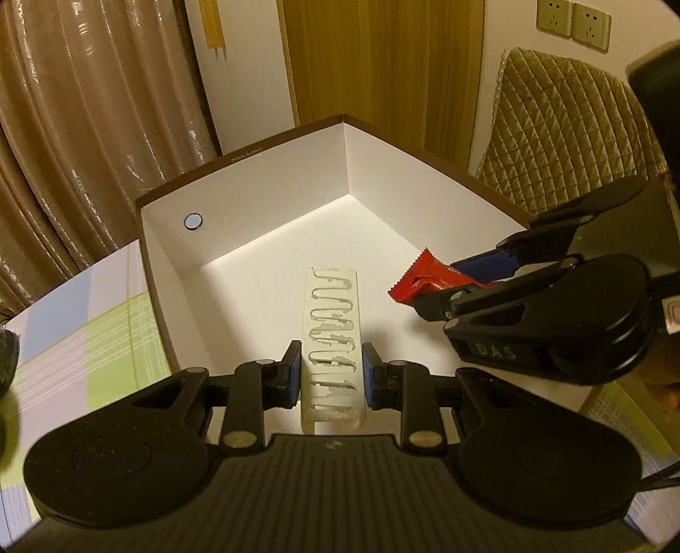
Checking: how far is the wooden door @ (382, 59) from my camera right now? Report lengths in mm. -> ~466 millimetres
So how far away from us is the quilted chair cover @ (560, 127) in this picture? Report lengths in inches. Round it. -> ~18 inches
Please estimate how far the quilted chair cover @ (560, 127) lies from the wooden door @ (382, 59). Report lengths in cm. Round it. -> ~38 centimetres
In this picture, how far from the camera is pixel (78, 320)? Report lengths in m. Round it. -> ~0.31 metres
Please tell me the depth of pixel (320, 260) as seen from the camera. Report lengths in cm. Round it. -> ~34 centimetres
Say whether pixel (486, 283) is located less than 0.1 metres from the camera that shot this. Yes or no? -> No
